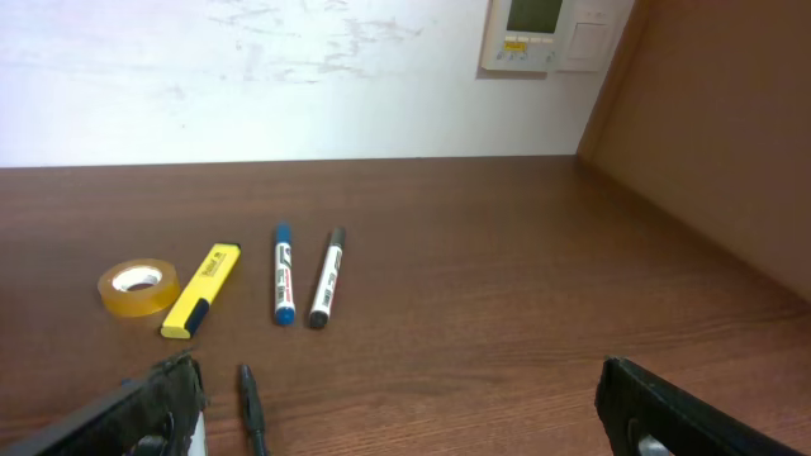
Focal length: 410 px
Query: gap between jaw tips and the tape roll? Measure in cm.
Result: About 33.9 centimetres.
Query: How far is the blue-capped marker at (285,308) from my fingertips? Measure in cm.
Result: 25.6 centimetres.
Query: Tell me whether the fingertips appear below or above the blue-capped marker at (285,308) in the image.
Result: Below.
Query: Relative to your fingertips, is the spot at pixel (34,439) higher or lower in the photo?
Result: Lower.
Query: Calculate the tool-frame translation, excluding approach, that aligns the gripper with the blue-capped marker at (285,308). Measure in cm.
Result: Left: 9.5 centimetres; down: 12.6 centimetres.
